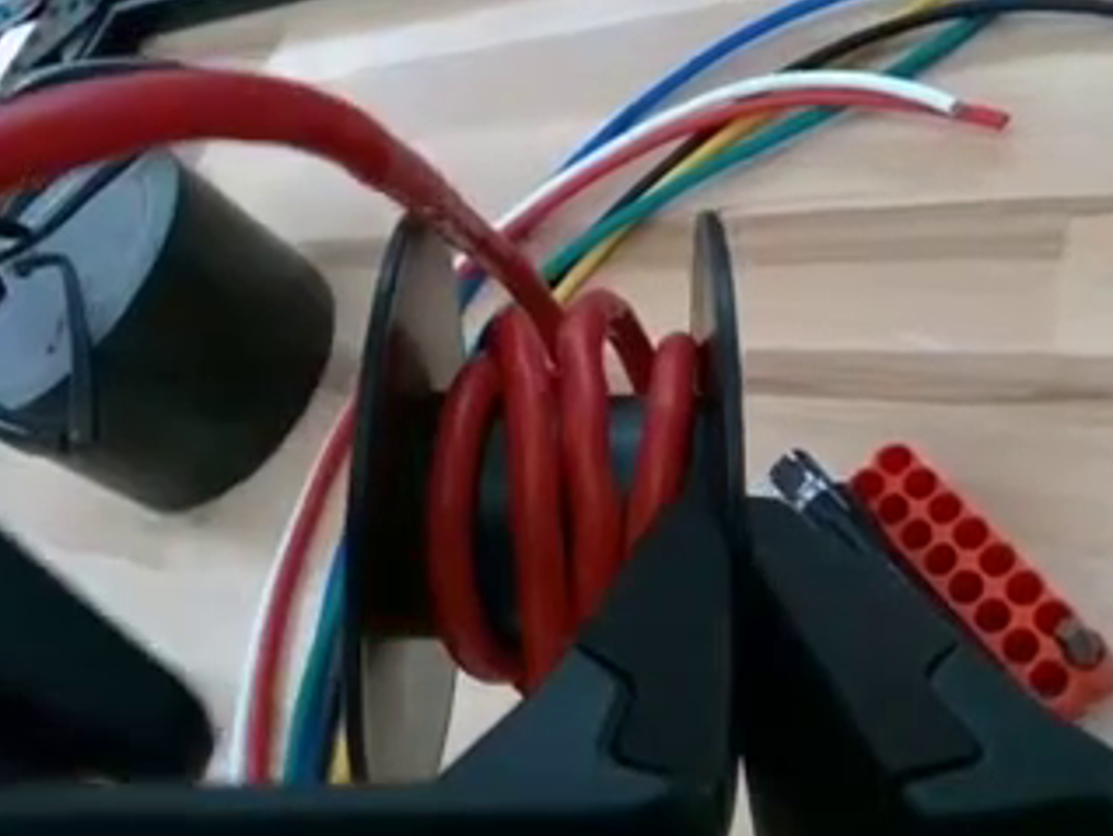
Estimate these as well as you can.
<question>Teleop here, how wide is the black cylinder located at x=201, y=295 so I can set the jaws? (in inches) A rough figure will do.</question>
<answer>about 4 inches</answer>
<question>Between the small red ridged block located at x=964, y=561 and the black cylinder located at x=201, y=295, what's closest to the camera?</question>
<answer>the small red ridged block</answer>
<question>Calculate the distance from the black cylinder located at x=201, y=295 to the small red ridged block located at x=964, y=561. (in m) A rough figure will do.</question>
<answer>about 0.24 meters</answer>
